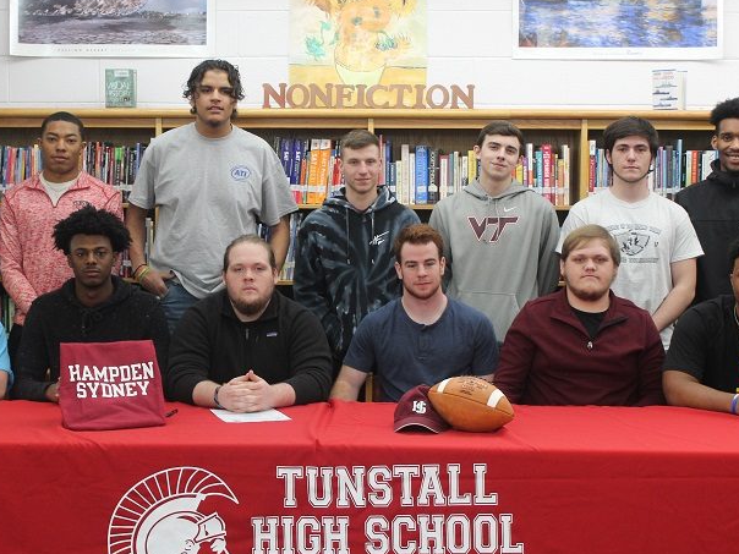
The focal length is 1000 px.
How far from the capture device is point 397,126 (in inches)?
202

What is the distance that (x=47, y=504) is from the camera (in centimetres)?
240

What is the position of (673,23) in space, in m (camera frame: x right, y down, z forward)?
(1.65, -1.37, 5.44)

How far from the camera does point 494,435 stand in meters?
2.57

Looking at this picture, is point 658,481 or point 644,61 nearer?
point 658,481

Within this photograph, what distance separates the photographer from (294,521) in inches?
95.2

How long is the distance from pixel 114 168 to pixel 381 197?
1.82 meters

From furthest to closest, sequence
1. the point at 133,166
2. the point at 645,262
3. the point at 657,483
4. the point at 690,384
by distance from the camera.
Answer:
the point at 133,166 > the point at 645,262 > the point at 690,384 > the point at 657,483

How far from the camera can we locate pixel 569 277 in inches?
130

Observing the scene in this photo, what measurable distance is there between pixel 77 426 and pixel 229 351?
78cm

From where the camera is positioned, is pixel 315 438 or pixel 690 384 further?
pixel 690 384

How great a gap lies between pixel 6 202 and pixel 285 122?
1549 mm

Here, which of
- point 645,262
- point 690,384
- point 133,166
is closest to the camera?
point 690,384

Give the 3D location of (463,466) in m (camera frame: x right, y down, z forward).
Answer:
(0.23, 0.46, 2.43)

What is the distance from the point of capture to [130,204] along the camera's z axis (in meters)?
4.20

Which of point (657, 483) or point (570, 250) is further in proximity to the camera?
point (570, 250)

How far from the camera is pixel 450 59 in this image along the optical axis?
5.41 metres

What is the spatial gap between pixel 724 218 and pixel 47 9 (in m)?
3.62

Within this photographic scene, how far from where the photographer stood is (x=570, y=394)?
3.25 metres

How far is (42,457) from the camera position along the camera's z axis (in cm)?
241

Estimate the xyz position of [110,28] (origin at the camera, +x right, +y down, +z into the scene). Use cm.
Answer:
(-140, -134, 532)

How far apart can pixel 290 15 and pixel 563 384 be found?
9.67 feet

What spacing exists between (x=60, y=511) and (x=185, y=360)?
0.88m
